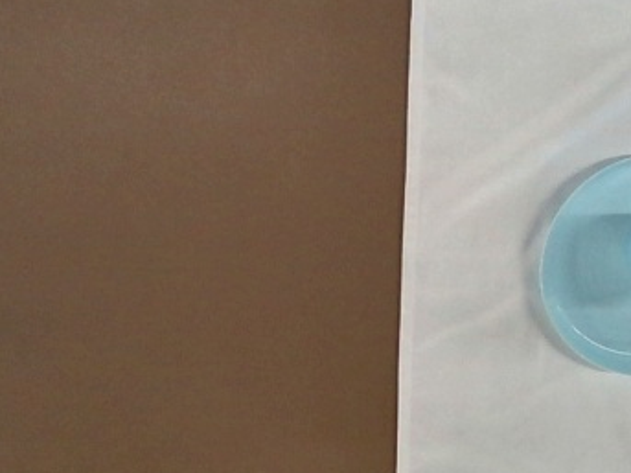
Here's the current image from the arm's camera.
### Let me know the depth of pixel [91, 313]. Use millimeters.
630 mm

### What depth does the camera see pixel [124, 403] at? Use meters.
0.641 m

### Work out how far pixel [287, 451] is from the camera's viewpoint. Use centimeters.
63.2 cm

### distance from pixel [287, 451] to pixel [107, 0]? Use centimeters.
40.4 cm

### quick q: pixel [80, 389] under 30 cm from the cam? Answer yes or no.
No

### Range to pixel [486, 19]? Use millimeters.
554 mm

